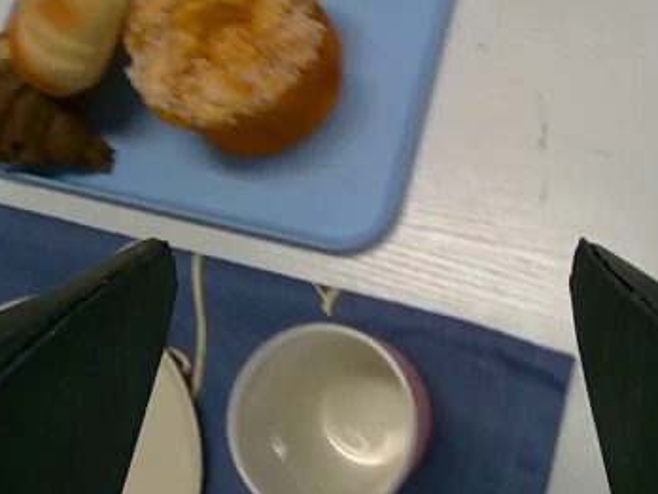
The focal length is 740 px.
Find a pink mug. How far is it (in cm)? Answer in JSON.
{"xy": [328, 426], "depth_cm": 34.8}
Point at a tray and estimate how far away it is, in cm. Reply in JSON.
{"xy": [375, 118], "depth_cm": 45.8}
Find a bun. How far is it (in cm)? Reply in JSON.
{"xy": [233, 42], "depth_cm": 42.2}
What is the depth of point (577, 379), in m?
0.394
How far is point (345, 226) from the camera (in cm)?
44.0
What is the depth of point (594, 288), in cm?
13.4
